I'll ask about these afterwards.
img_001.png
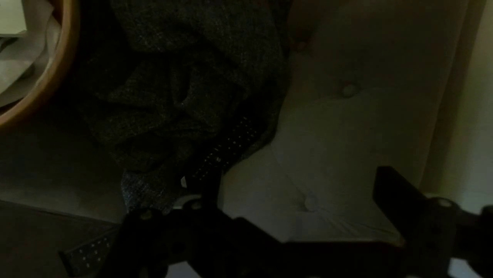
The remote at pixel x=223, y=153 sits 43 cm from the camera.
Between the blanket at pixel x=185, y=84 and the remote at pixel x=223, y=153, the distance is 13 cm.
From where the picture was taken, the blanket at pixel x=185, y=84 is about 36 cm away.
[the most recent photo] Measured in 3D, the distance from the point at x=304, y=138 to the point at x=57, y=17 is 33 cm.
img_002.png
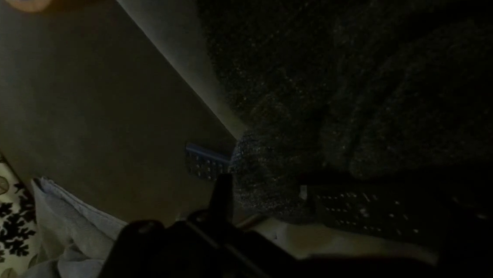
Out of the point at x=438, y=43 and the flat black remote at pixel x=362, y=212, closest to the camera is the point at x=438, y=43.
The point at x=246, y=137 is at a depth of 30 cm.
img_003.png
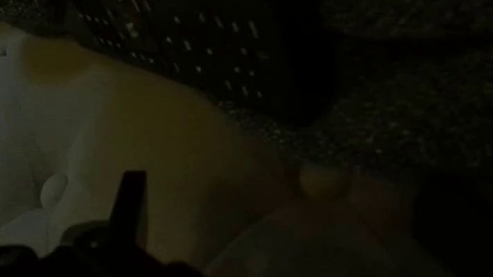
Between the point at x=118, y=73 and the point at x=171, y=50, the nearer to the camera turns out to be the point at x=171, y=50.
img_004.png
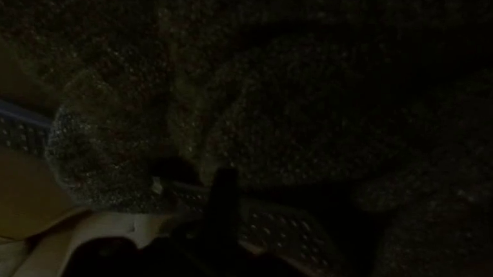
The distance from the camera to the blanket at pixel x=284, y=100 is 18 cm.
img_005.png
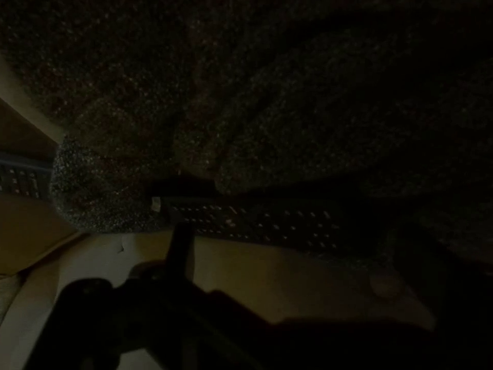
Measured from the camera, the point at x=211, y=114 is 19 cm away.
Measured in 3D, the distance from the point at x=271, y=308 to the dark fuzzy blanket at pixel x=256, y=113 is 14 cm.
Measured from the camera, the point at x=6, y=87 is 31 cm away.
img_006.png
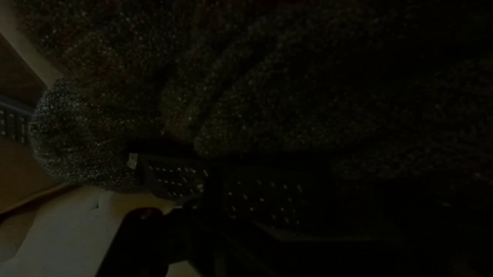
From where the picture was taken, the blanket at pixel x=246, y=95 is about 13 cm away.
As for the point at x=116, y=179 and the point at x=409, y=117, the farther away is the point at x=116, y=179.
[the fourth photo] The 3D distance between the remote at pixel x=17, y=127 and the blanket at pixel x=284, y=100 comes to 30 cm.
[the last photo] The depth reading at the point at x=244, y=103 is 13 cm.
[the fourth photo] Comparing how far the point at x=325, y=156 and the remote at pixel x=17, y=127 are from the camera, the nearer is the point at x=325, y=156.
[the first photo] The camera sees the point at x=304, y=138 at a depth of 40 cm.
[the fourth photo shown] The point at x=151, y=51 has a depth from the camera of 22 cm.
